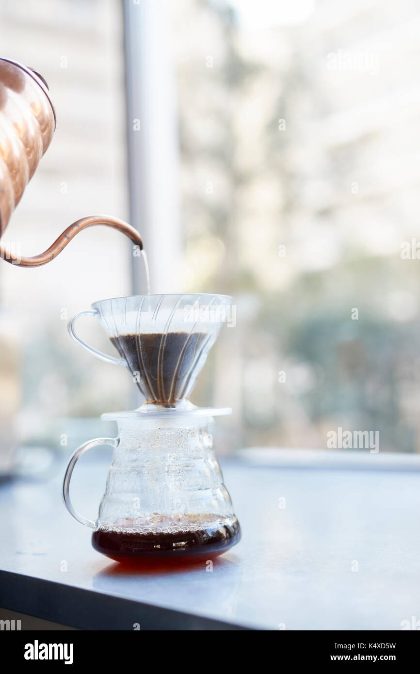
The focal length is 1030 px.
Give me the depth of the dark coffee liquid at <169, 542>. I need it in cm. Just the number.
82.3

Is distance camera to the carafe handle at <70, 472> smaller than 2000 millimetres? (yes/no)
Yes

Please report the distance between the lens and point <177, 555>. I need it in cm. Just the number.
82.4

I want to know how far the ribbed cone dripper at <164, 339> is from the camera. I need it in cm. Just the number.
84.0

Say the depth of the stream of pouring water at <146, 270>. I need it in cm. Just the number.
84.3

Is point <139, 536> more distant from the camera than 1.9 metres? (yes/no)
No

